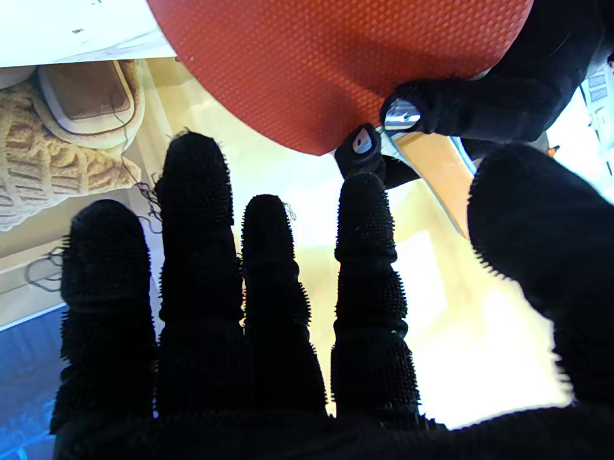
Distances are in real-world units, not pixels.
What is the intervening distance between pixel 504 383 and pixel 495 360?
53mm

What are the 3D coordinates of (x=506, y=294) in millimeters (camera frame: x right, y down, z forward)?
(467, 152, 860)

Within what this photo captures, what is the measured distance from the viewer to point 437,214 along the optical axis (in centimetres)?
77.9

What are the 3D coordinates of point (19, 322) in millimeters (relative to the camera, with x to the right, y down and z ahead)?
(-328, 106, 372)

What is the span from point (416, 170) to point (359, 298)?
0.341ft

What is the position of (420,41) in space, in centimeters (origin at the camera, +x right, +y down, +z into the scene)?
(4.7, -7.9, 15.0)

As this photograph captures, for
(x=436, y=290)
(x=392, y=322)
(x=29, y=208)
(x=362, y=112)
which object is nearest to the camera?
(x=392, y=322)

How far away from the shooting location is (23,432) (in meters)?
0.360

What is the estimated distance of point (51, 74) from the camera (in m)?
0.426

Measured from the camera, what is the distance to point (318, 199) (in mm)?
611

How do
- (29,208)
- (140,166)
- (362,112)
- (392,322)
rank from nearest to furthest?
(392,322)
(362,112)
(29,208)
(140,166)

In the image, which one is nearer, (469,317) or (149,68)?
(149,68)

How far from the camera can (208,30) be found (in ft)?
0.513

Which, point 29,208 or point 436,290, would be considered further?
point 436,290

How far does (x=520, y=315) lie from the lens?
875 mm

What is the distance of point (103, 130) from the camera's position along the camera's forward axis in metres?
0.447

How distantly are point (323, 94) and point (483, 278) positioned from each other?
0.776 m

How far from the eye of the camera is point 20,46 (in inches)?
12.67

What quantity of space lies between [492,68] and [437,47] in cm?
3.1

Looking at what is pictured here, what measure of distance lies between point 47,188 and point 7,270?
10.5 centimetres

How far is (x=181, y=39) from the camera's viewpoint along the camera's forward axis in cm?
16.2

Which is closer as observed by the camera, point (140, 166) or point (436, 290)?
point (140, 166)

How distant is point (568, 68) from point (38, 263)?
502 millimetres
